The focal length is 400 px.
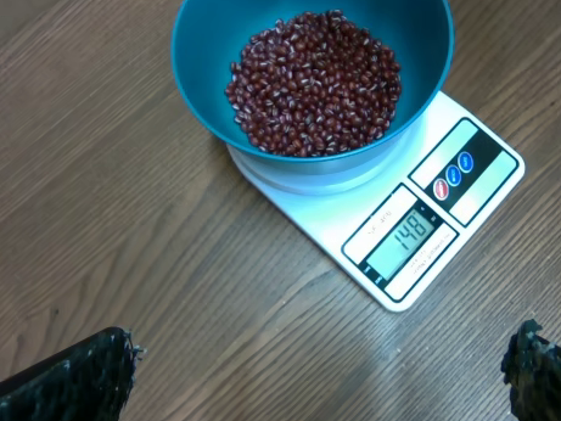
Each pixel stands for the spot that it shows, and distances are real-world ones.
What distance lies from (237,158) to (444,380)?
21.2 centimetres

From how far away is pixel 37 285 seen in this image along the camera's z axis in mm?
326

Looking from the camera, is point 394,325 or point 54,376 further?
point 394,325

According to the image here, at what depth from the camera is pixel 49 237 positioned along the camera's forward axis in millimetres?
337

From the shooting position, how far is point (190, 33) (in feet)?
0.846

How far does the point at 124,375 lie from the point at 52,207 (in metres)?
0.291

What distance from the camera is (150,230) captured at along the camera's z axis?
324mm

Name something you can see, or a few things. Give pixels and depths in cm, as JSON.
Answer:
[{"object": "scale display", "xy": [408, 230], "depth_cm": 27.1}]

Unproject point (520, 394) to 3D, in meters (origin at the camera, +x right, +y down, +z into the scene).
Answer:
(0.057, 0.044, 0.087)

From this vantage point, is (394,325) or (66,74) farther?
(66,74)

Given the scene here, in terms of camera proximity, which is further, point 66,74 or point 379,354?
point 66,74

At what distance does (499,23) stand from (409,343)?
11.24 inches

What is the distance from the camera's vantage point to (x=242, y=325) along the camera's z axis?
0.289 metres

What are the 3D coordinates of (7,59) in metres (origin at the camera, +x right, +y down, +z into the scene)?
(-0.255, -0.143, 0.402)

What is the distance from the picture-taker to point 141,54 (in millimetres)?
379

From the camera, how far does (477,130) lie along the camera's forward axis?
28.2 centimetres

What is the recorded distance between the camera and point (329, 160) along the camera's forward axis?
214 mm

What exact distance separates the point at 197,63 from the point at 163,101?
10.5 centimetres
